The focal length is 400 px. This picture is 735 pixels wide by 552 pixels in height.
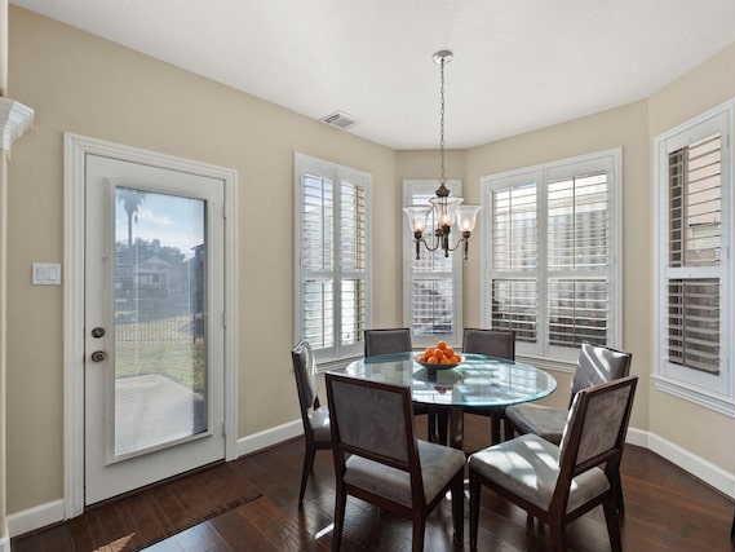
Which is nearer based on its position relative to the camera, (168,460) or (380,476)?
(380,476)

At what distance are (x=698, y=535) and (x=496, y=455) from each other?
3.92 ft

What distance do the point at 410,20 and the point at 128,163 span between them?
1913mm

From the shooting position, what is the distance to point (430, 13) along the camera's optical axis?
7.03 ft

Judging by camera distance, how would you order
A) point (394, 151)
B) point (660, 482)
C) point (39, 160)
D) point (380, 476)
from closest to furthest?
point (380, 476) → point (39, 160) → point (660, 482) → point (394, 151)

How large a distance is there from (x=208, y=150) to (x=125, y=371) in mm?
1608

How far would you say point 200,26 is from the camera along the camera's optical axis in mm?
2301

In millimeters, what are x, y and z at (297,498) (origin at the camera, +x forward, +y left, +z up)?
(2483, 434, -1389)

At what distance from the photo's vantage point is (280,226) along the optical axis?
3.35 meters

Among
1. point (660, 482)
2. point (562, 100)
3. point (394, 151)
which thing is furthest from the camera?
point (394, 151)

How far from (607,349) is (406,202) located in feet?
8.40

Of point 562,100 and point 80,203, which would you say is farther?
point 562,100

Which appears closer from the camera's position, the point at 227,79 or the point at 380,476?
the point at 380,476

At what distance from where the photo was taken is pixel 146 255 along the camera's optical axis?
102 inches

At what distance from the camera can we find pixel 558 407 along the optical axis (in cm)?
373

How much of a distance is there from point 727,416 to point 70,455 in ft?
13.2

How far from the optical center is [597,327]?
346 centimetres

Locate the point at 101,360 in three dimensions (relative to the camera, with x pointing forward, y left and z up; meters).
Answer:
(2.41, 1.60, -0.51)

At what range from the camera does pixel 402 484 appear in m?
1.77

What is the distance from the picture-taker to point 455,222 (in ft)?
8.72

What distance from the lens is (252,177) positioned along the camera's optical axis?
3162 mm

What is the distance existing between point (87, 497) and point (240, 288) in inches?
61.3

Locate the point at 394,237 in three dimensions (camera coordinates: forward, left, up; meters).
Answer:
(4.44, -0.31, 0.44)
